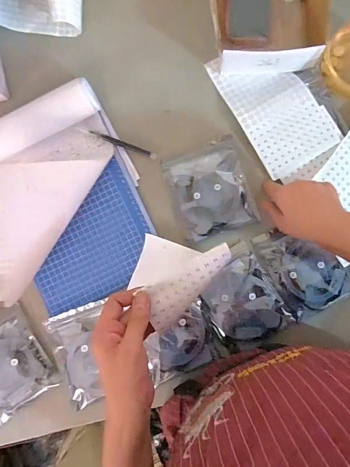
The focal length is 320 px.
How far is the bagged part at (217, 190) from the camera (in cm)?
51.6
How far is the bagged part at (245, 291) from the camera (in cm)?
49.8
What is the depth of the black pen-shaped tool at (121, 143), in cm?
51.9
